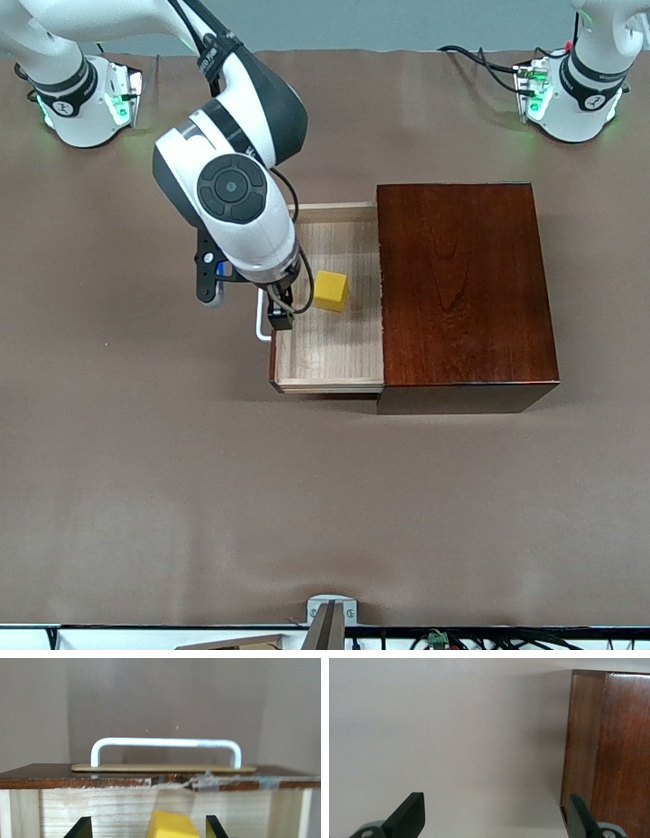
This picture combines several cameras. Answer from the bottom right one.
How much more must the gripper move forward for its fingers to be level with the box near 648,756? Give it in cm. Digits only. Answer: 21
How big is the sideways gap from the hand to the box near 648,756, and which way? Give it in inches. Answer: 9 to the right
